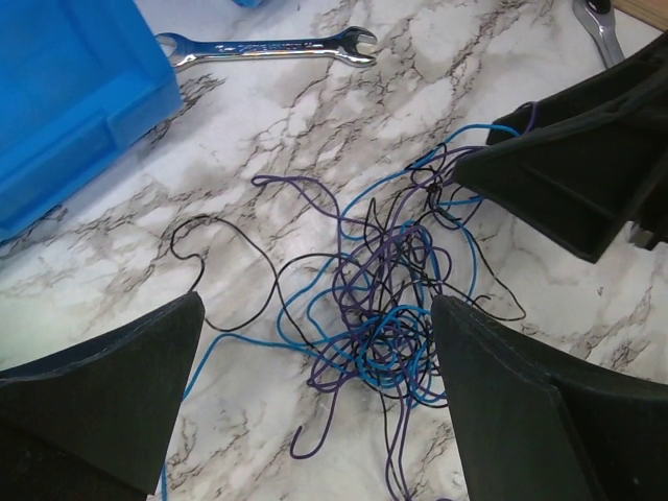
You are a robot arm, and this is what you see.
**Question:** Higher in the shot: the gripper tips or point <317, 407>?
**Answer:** The gripper tips are higher in the shot.

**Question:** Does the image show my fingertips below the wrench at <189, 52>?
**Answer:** Yes.

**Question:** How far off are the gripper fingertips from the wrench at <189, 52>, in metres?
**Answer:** The wrench at <189, 52> is 0.20 metres away.

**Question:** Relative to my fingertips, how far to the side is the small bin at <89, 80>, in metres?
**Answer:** About 0.14 metres left.

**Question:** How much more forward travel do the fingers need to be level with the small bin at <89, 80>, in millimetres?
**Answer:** 151 millimetres.

